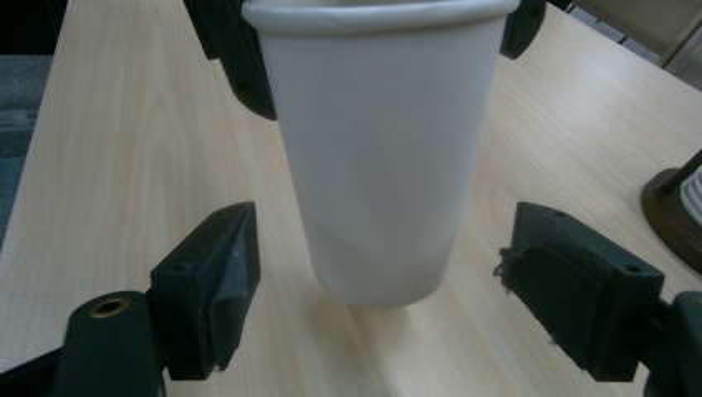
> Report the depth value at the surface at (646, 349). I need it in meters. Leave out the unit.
0.065
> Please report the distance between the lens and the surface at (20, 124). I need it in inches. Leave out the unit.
42.3
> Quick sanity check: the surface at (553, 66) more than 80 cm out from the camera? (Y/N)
N
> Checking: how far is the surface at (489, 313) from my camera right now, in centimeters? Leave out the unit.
17.1
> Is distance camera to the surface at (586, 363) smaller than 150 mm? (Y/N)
Y
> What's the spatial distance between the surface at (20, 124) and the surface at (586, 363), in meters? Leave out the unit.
1.465
